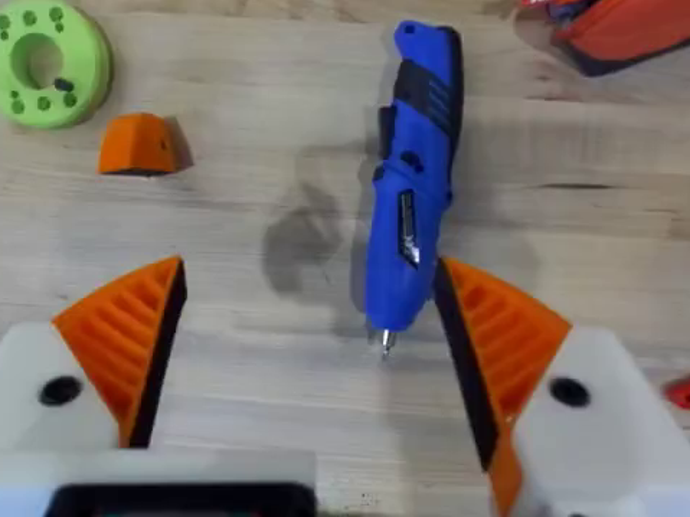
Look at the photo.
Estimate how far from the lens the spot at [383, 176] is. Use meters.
That's 0.346 m.
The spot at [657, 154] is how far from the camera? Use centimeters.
It's roughly 38.1 cm from the lens.
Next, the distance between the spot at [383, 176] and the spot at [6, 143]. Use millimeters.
Estimated: 280 mm.
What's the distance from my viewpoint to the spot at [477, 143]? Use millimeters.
The camera is 379 mm from the spot at [477, 143].
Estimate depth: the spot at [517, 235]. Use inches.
Estimated at 15.3 in.
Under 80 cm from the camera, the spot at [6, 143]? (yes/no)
Yes
